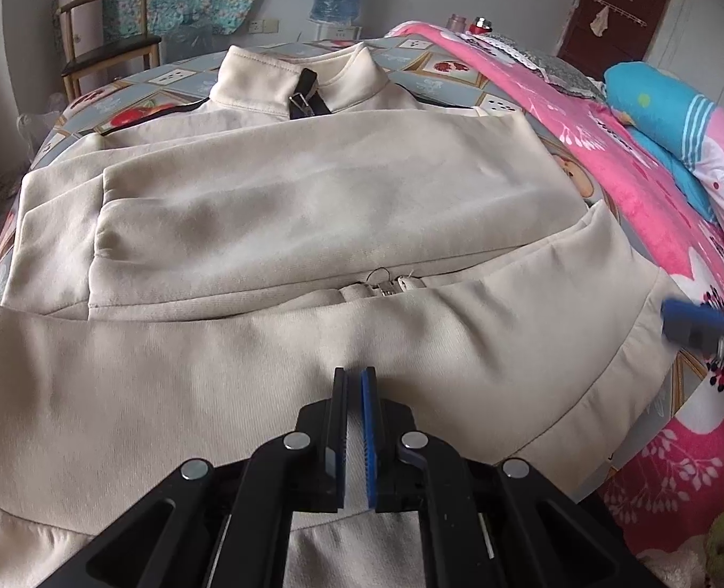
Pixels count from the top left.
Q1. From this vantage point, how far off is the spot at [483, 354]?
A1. approx. 14.4 cm

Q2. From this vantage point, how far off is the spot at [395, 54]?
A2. approx. 49.0 cm

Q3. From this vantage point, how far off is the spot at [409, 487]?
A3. approx. 6.7 cm

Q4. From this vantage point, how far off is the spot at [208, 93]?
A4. approx. 29.7 cm

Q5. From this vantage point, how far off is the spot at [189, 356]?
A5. approx. 11.4 cm

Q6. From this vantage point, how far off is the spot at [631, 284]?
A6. approx. 18.9 cm

